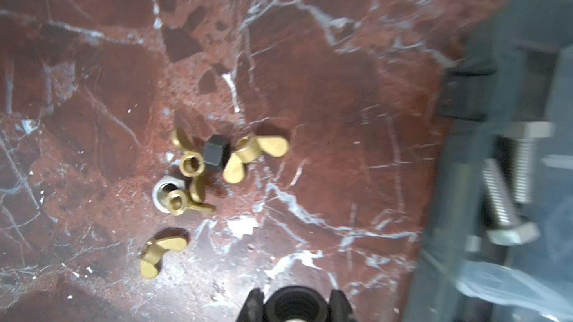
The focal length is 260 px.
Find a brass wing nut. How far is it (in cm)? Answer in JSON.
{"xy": [155, 249], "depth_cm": 18.3}
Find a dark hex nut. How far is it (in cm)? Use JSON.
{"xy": [296, 302], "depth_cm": 9.5}
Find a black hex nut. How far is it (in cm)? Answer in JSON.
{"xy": [217, 144], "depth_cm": 17.2}
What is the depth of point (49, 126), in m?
0.195
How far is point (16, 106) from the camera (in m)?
0.196
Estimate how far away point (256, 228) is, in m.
0.192
